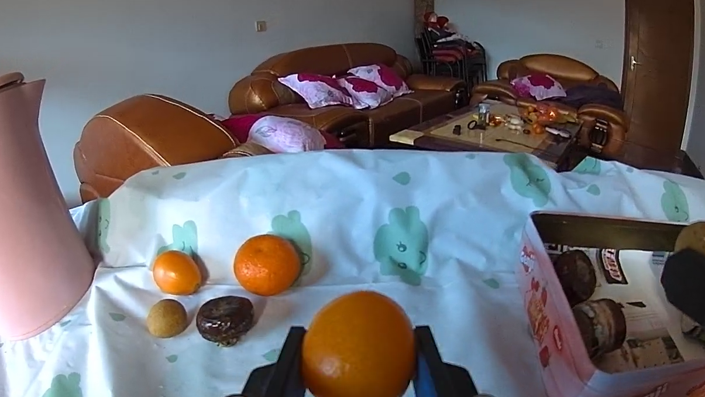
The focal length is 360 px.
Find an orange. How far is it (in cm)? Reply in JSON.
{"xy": [357, 352], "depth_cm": 9.7}
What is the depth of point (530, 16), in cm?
317.1
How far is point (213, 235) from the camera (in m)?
0.280
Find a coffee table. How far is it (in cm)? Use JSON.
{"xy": [487, 133], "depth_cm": 167.0}
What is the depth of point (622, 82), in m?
2.939
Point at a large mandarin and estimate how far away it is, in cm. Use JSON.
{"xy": [268, 265], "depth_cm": 24.1}
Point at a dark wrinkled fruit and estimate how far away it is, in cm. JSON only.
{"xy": [225, 318], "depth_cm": 20.4}
